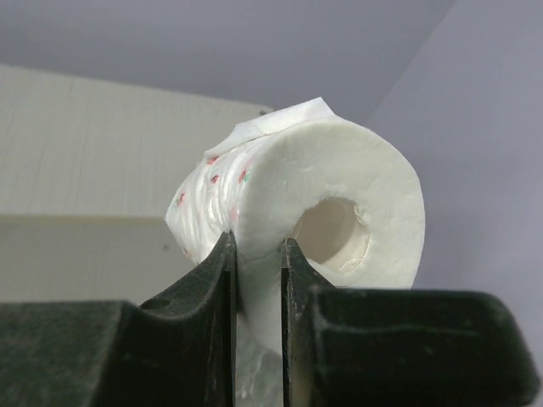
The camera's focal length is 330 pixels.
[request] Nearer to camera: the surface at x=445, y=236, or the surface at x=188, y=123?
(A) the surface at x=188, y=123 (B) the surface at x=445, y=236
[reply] (A)
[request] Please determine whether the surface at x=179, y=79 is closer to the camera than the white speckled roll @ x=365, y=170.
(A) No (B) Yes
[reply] (A)
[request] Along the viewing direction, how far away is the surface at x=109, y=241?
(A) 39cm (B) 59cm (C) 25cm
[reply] (B)
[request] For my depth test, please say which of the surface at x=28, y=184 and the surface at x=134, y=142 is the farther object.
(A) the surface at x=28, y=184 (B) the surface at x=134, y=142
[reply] (B)
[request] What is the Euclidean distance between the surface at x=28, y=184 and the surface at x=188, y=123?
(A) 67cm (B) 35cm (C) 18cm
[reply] (C)
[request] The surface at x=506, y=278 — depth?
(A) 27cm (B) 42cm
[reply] (B)
